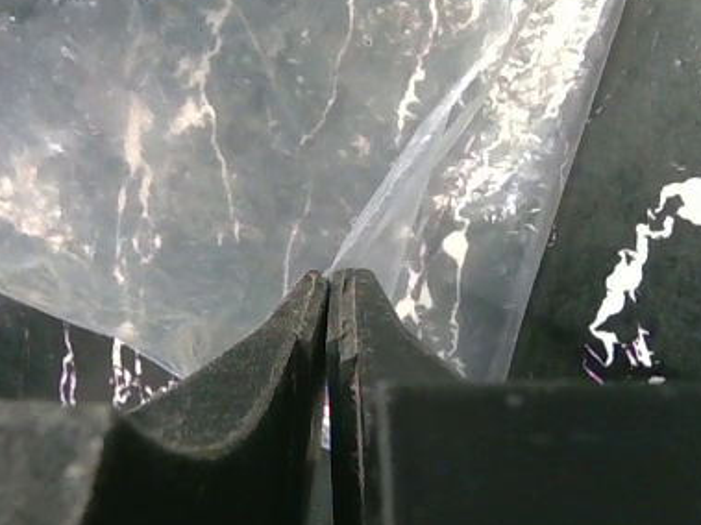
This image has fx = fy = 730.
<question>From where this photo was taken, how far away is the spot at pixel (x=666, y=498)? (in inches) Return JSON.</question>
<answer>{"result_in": 1.3}</answer>
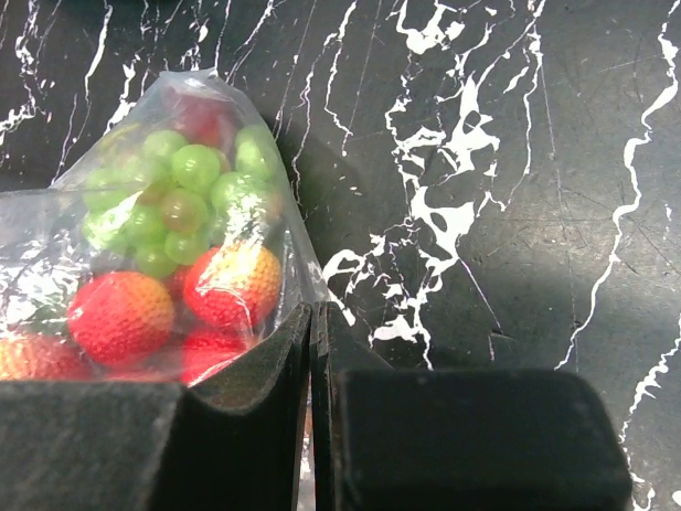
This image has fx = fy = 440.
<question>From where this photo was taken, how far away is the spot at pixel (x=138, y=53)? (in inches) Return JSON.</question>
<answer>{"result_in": 10.7}</answer>
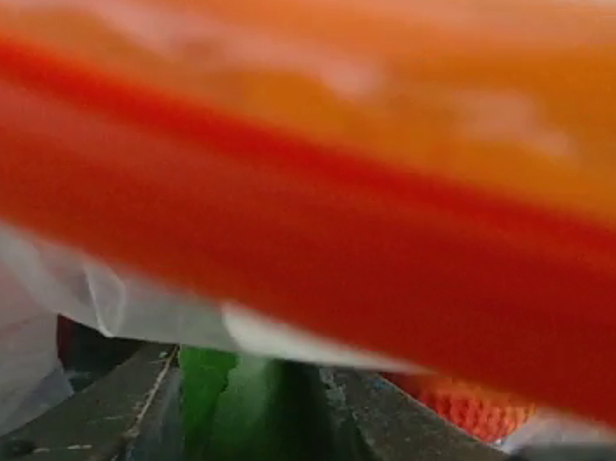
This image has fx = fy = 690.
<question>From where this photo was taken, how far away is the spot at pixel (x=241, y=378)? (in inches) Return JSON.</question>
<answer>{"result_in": 4.9}</answer>
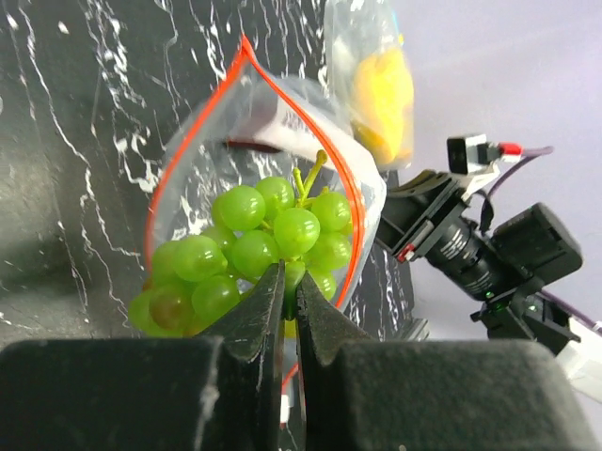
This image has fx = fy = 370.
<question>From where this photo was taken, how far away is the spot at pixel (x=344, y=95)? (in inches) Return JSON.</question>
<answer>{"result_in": 18.6}</answer>
